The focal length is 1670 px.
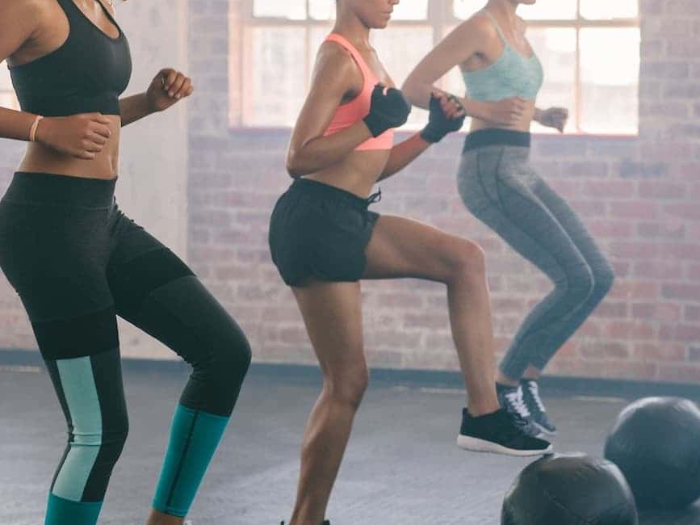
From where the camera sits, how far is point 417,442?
6.53 meters

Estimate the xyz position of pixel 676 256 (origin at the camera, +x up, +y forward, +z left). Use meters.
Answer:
(0.03, 7.86, -1.55)

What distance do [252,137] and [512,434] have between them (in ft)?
14.2

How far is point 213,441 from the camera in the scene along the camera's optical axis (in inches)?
145

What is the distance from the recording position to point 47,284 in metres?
3.17

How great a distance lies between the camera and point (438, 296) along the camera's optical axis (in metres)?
8.34

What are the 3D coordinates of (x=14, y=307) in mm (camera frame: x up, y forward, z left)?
(-243, 9198, 1805)

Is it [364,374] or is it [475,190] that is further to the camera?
[475,190]

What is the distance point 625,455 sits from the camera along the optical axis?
515cm

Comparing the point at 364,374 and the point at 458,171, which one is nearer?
the point at 364,374

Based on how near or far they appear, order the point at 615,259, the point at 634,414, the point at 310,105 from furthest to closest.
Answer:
the point at 615,259 > the point at 634,414 > the point at 310,105

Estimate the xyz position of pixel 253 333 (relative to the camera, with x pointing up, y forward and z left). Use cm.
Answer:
(-36, 868, 50)

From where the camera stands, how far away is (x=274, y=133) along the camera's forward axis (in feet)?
28.3

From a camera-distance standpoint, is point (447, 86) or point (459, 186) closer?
point (459, 186)

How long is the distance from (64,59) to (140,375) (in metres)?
5.72

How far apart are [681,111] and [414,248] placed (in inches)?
151

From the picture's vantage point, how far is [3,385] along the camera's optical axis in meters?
8.32

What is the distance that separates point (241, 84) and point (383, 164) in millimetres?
4581

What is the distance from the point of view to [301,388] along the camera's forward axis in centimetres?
818

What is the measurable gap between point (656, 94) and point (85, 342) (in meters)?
5.16

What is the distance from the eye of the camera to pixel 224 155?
28.6ft

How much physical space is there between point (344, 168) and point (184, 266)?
0.83 m

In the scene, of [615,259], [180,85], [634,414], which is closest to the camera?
[180,85]
